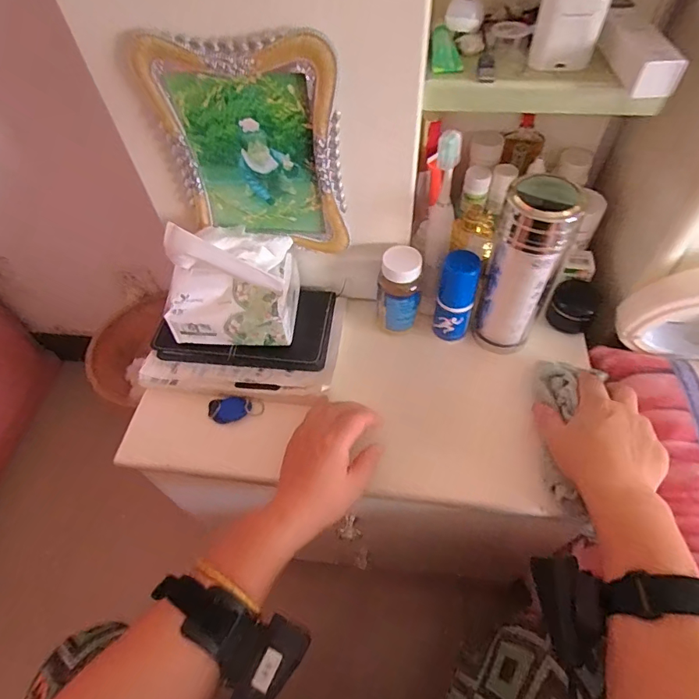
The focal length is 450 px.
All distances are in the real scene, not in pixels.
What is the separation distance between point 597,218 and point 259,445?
439mm

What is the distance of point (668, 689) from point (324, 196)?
42.2cm

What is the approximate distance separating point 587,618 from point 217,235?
0.42m

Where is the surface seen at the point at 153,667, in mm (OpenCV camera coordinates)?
(-124, 200, 287)

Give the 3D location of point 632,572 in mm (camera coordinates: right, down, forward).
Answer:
(191, 150, 307)

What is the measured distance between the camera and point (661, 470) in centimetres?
37.2

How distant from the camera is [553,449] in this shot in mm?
403

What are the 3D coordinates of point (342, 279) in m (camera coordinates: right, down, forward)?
(-0.008, -0.081, 0.528)

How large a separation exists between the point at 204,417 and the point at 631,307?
454mm

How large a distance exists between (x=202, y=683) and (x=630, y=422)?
37.9 cm

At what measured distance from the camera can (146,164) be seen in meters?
0.44

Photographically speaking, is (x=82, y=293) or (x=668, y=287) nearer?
(x=668, y=287)

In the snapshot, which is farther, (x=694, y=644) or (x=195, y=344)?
(x=195, y=344)

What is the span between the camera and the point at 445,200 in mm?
427

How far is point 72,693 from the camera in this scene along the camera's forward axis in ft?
0.90

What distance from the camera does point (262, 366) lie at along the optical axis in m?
0.48

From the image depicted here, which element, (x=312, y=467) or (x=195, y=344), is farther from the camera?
(x=195, y=344)

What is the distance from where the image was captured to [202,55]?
33.0cm

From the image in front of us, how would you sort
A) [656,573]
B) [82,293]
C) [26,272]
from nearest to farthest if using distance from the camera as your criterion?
[656,573], [26,272], [82,293]

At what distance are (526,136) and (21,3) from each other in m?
0.80

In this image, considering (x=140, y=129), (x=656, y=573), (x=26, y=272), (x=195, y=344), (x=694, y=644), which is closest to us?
(x=694, y=644)

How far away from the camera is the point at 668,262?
44.1 centimetres

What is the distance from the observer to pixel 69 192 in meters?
0.98
